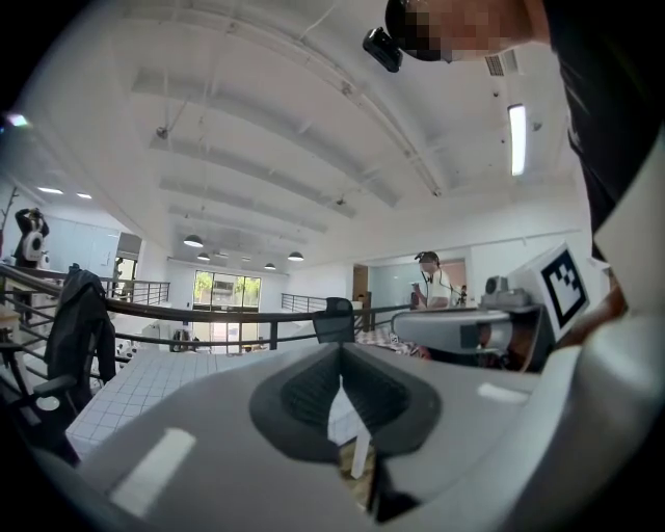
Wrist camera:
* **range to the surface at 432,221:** 3.04 m
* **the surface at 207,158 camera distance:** 2.14 m
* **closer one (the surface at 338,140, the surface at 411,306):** the surface at 338,140
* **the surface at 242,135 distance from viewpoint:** 1.97 m
